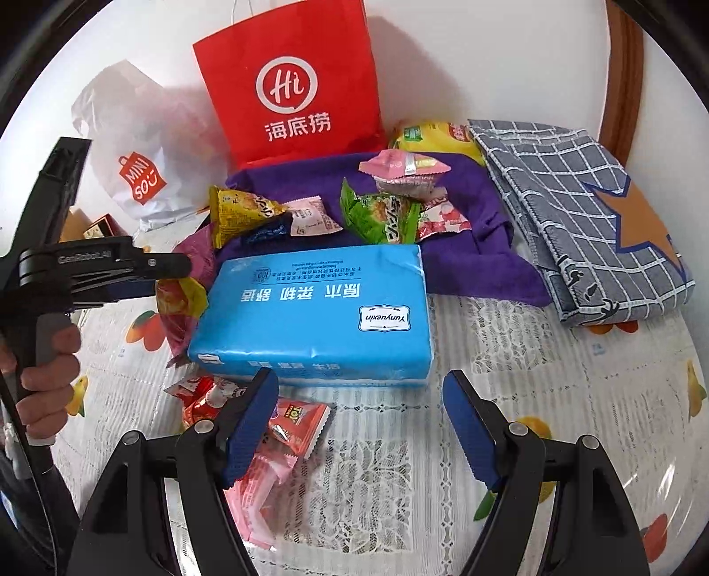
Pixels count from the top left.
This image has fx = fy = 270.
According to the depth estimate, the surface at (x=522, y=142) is 29 cm from the camera.
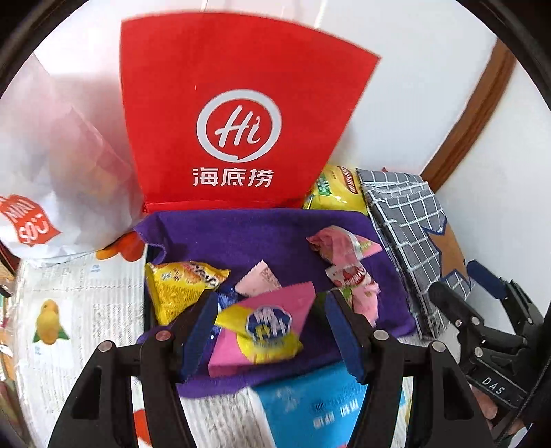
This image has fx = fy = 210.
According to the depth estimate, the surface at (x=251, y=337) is 16 cm from the camera.
